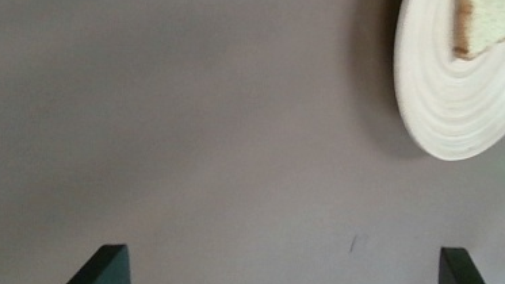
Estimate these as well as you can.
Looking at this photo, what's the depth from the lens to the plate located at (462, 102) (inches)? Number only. 23
